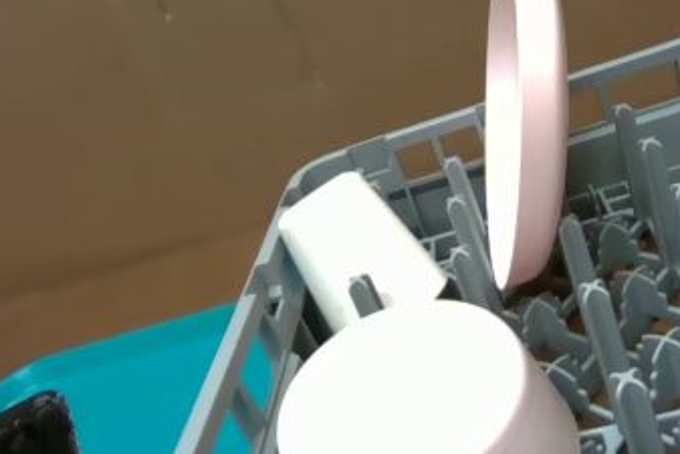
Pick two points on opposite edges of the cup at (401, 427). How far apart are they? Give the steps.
Physical span ≈ 11.0 cm
Opposite edges: (279, 427), (576, 427)
Apparent span = 576 − 279 = 297 px
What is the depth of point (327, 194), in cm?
37.4
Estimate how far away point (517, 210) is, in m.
0.282
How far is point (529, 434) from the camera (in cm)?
21.9
